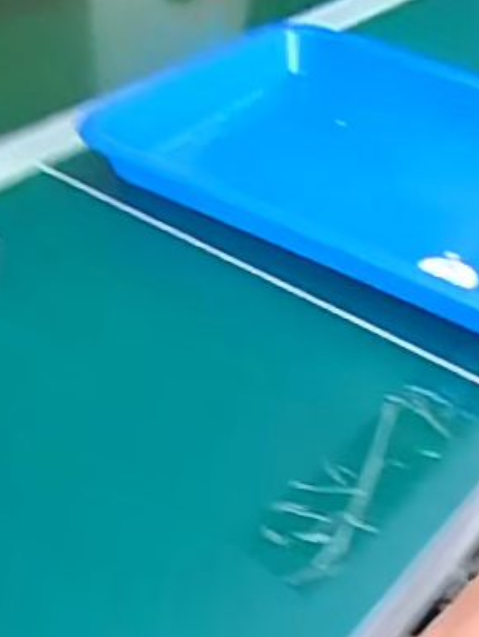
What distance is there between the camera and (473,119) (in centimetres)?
70.5

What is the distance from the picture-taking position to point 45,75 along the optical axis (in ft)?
3.89

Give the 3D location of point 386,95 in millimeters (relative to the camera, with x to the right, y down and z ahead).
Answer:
(110, -161, 733)

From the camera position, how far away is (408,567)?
1.288 ft

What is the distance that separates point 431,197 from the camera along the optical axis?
2.329ft

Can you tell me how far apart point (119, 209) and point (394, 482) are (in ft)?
0.88

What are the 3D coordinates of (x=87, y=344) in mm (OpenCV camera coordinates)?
(-80, 15, 523)

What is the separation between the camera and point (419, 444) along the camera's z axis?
44.5 cm

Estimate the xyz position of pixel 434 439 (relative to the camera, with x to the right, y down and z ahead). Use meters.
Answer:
(0.093, 0.058, 0.449)

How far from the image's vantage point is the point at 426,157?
0.72 m

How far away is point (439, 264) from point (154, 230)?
0.559 feet

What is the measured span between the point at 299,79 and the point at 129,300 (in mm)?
309

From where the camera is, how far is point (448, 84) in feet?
2.37

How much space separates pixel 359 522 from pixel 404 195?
367 mm

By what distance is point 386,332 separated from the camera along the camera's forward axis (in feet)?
1.71

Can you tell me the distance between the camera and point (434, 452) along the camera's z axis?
44.2 centimetres
